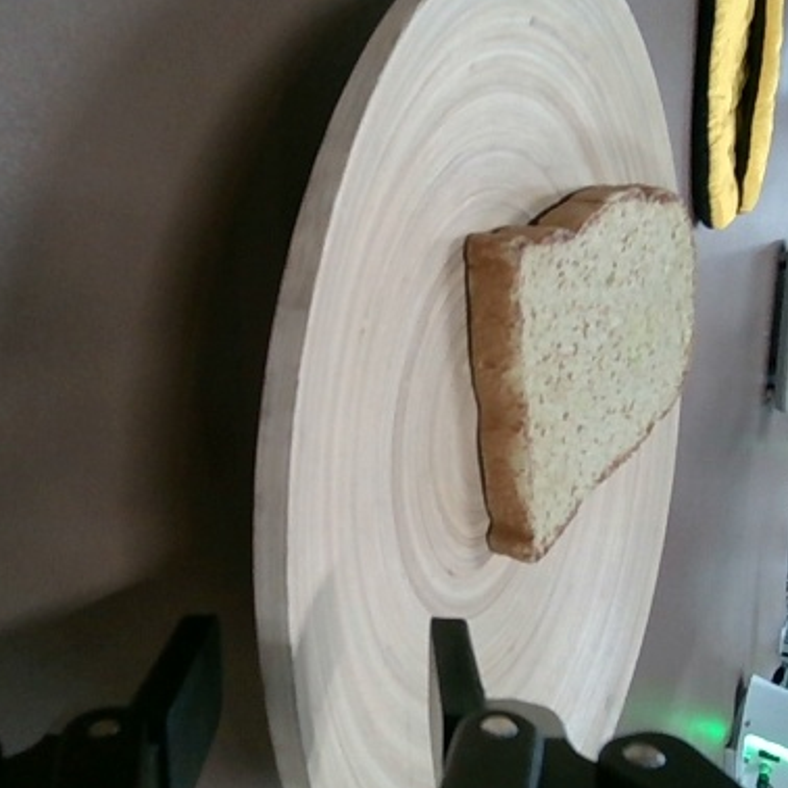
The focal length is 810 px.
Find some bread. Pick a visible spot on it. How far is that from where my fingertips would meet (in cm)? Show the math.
Where the fingertips would meet: at (322, 691), depth ≈ 16.4 cm
Bread: at (582, 294), depth ≈ 28.2 cm
Forward = object depth - fingertip depth = 28.2 - 16.4 = 11.8 cm
Right of the fingertips ≈ 8.3 cm
Down from the fingertips ≈ -9.4 cm
Distance = sqrt(forward^2 + right^2 + down^2) = sqrt(11.8^2 + 8.3^2 + (-9.4)^2) = 17.2 cm
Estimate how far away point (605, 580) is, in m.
0.35
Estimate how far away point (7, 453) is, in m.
0.15
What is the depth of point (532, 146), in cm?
27.1
